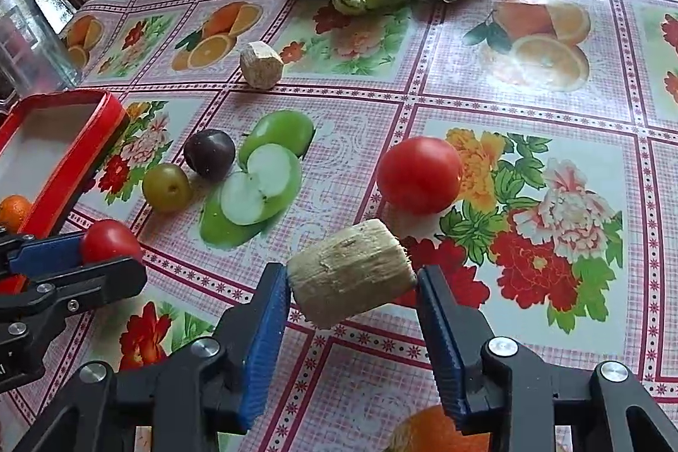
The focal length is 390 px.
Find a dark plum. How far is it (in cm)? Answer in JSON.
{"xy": [210, 153], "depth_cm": 18.7}
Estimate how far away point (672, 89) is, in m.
0.157
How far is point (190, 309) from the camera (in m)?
0.154
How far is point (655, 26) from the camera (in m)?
0.178
